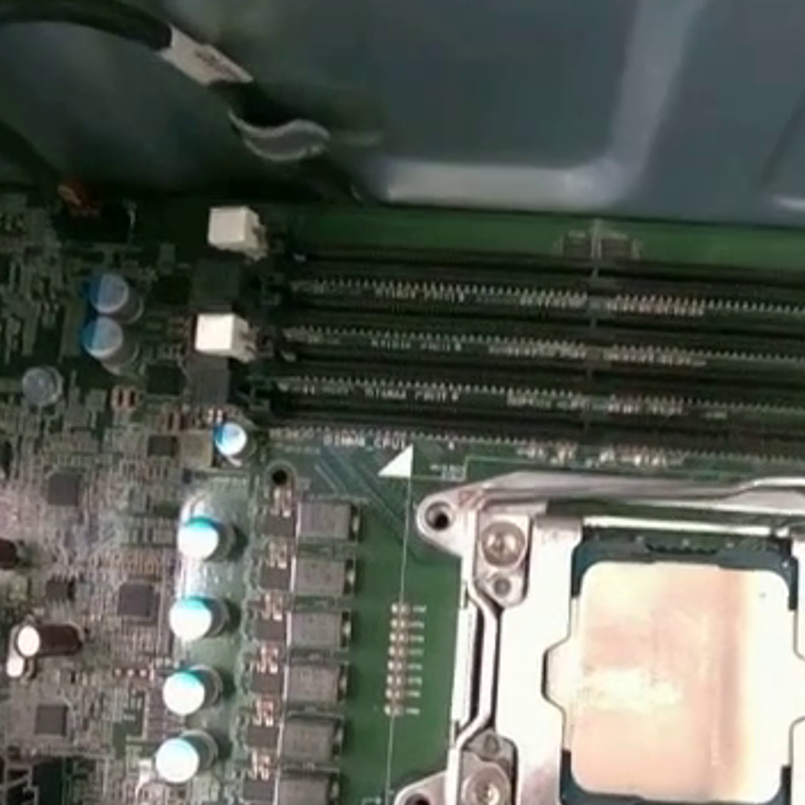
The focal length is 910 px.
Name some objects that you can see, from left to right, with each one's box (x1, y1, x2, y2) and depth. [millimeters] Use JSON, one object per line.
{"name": "cylindrical capacitor", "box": [11, 622, 83, 658], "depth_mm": 166}
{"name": "cylindrical capacitor", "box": [80, 316, 140, 374], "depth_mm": 174}
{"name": "cylindrical capacitor", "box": [85, 271, 144, 323], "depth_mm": 175}
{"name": "cylindrical capacitor", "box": [154, 729, 218, 784], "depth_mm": 167}
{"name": "cylindrical capacitor", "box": [163, 665, 222, 718], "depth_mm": 168}
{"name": "cylindrical capacitor", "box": [167, 596, 229, 642], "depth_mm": 168}
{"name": "cylindrical capacitor", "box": [177, 514, 234, 562], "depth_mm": 170}
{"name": "cylindrical capacitor", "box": [213, 422, 255, 463], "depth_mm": 171}

